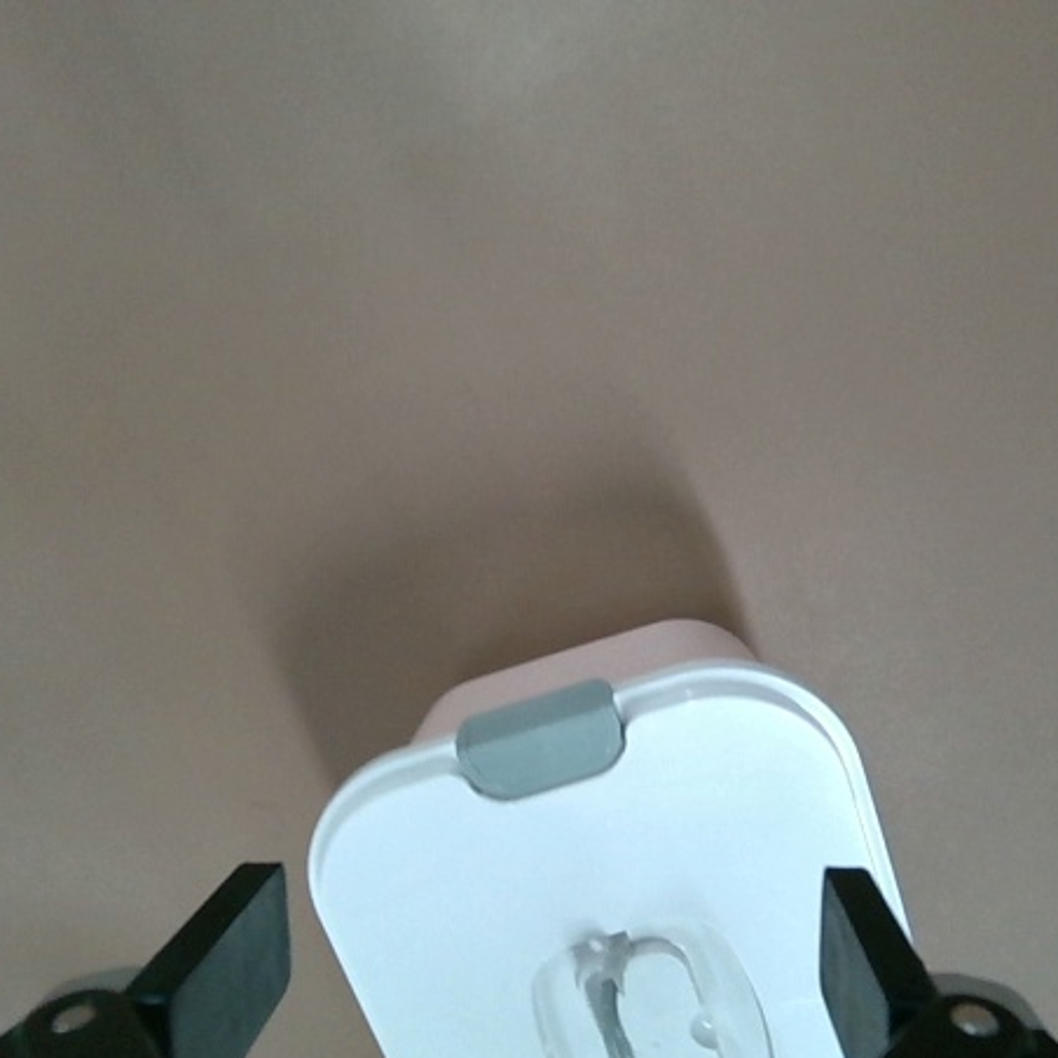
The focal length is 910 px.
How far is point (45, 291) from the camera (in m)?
0.445
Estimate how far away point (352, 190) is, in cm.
43.7
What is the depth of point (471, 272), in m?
0.448
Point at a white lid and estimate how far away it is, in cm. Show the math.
Pixel: (476, 914)
Edges: (360, 1000), (884, 850)
Size in the image = √((884 − 360)² + (1000 − 850)²) = 545 px
True size ≈ 23.4 cm
Distance from the camera = focal length × true size / size in the image = 910 × 23.4 / 545 = 39.1 cm
